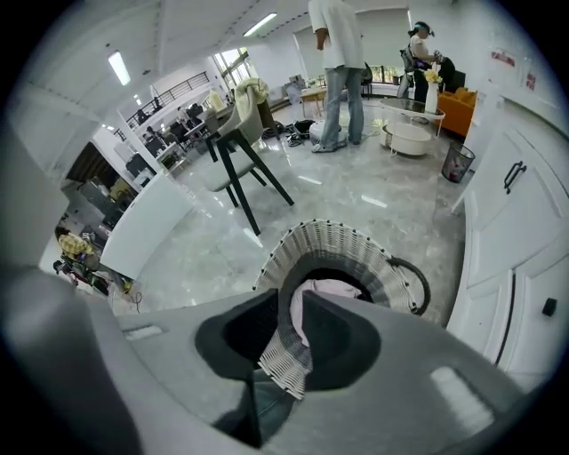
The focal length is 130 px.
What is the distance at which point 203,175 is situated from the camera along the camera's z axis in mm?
839

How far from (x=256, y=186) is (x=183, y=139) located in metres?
4.588

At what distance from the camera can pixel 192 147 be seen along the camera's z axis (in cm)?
360.9

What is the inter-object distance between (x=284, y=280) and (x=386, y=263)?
1.048 feet

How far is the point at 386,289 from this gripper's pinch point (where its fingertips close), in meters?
0.366

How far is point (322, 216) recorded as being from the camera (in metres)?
0.902

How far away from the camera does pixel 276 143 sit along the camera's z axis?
1903 millimetres

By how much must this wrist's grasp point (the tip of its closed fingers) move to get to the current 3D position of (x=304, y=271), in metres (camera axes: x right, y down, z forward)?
(0.079, 0.141, 0.426)

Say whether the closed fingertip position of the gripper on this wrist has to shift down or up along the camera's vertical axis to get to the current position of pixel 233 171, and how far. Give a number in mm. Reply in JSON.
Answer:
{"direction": "up", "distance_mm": 322}

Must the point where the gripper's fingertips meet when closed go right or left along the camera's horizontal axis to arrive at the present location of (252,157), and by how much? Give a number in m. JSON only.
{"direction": "left", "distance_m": 0.176}

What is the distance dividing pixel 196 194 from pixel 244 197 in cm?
161.3

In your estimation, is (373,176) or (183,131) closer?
(373,176)

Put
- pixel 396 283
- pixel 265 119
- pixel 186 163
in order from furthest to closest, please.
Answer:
pixel 186 163 → pixel 265 119 → pixel 396 283

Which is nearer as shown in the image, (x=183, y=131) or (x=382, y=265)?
(x=382, y=265)

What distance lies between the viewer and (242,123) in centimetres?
52.2

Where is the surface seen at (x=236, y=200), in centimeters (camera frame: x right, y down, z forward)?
(-51.3, -24.3, 129.8)

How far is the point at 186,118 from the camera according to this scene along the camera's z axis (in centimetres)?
308.7

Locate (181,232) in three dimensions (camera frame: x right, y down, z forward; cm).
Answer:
(-125.2, 9.5, 136.4)

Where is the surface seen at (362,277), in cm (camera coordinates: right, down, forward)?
(27.6, 19.5, 43.6)

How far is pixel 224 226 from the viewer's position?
116.2 centimetres

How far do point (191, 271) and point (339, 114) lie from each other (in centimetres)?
199.0

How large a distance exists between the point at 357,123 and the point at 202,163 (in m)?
3.273

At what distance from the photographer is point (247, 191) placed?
135.5cm

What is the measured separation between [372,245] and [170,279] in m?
1.598

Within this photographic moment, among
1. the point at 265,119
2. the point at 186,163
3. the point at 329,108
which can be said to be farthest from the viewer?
the point at 186,163

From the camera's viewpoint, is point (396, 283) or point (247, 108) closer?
point (396, 283)

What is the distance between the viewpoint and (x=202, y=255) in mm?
1049
